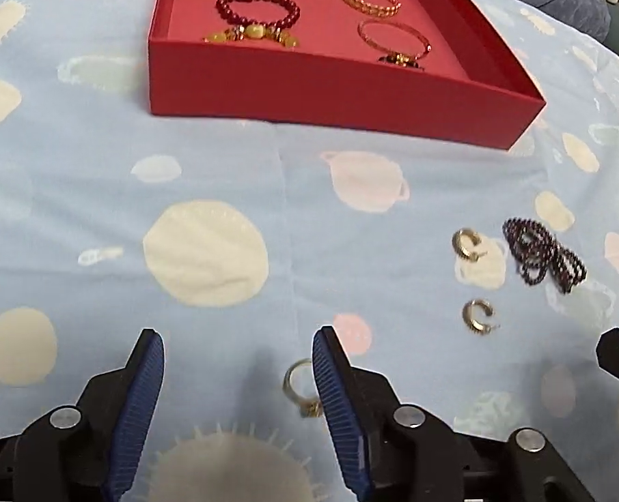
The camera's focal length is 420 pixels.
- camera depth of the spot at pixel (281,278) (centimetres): 18
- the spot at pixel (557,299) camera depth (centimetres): 22
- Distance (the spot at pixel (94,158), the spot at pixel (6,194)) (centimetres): 5
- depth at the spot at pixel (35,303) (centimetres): 14
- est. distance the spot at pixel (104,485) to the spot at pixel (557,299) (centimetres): 24
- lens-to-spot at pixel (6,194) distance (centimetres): 16
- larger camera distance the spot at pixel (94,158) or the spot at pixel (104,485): spot at pixel (94,158)
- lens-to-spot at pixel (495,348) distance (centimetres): 19
